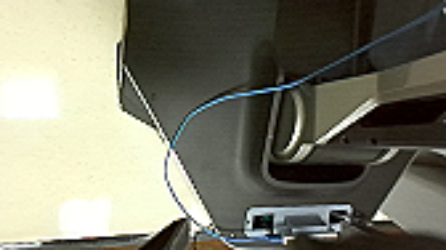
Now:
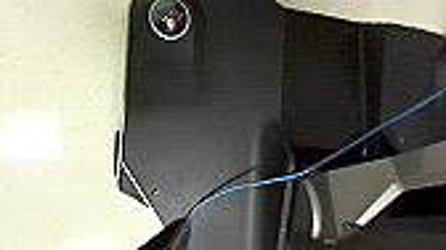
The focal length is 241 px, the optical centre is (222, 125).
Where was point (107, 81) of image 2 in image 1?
[108, 17]
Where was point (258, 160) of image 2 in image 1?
[249, 75]
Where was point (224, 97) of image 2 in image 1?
[220, 13]
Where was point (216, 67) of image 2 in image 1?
out of view
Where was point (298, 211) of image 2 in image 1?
[283, 117]
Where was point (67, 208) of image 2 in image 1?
[73, 140]
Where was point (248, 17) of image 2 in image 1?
out of view
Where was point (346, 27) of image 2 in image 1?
out of view
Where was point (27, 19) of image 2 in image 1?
out of view
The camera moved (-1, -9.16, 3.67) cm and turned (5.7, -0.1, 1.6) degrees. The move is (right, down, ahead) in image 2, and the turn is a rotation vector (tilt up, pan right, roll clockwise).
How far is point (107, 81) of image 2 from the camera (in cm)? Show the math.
Same point in image 1: (108, 17)
Lens distortion: small
Without the rotation = (108, 17) rotated by (-5.7, 0.1, -1.6) degrees = (110, 48)
Disparity in y = 48 − 81 = -33 px
Pixels from centre = 48 − 125 = -77 px
Depth = (focal length × move down − pixels from centre × move ahead) ÷ disparity = (241 × (-9.16) − (-77) × 3.67) ÷ (-33) = (-2207.56 − (-282.59)) ÷ (-33) = -1924.97 ÷ (-33) = 58.3 cm
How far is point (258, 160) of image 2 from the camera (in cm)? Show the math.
Same point in image 1: (249, 75)
Lens distortion: small
Without the rotation = (249, 75) rotated by (-5.7, 0.1, -1.6) degrees = (248, 99)
Disparity in y = 99 − 160 = -61 px
Pixels from centre = 99 − 125 = -26 px
Depth = (focal length × move down − pixels from centre × move ahead) ÷ disparity = (241 × (-9.16) − (-26) × 3.67) ÷ (-61) = (-2207.56 − (-95.42)) ÷ (-61) = -2112.14 ÷ (-61) = 34.6 cm
